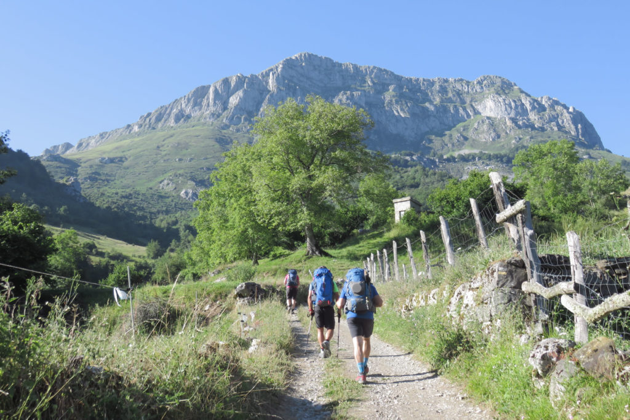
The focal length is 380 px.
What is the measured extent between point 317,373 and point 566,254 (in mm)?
5120

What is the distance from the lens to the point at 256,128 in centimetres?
3089

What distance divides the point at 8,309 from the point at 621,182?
59.0 m

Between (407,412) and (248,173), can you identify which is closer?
(407,412)

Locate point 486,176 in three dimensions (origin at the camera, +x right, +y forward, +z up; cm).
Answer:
(1817, 3966, 358)

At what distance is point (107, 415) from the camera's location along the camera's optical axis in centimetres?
313

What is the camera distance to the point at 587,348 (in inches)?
144

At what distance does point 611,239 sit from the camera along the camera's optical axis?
273 inches

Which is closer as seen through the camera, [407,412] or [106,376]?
[106,376]

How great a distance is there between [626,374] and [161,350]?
4504 mm

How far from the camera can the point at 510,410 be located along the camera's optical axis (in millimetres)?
4094

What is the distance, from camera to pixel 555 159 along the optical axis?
4922 cm

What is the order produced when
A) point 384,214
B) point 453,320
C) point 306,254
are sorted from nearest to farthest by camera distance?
point 453,320 < point 306,254 < point 384,214

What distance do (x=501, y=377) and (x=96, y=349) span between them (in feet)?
14.8

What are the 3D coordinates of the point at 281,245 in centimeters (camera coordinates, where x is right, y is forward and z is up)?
(-345, 3862, -361)

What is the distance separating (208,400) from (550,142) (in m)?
62.4

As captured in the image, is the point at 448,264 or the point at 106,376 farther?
the point at 448,264

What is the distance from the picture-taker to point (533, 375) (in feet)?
13.6

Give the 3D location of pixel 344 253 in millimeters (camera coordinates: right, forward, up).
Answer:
(2304, 29594, -3396)

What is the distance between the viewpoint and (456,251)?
10.4 metres

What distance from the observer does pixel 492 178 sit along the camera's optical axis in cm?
739

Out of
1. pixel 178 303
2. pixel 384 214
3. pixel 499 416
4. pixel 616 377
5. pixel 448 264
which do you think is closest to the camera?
pixel 616 377

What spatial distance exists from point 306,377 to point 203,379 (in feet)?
9.83
